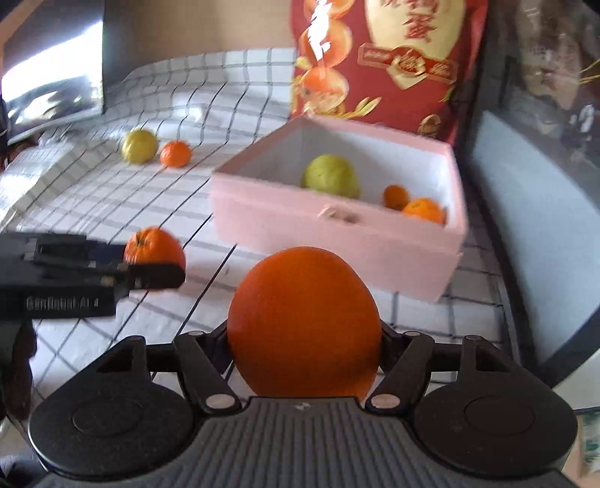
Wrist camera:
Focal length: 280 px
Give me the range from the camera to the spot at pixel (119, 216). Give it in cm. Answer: 28.4 centimetres
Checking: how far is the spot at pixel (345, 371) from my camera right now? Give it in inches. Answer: 3.6 inches
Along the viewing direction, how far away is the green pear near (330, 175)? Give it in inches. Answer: 9.4 inches
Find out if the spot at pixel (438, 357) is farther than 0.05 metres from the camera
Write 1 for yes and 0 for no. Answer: 1
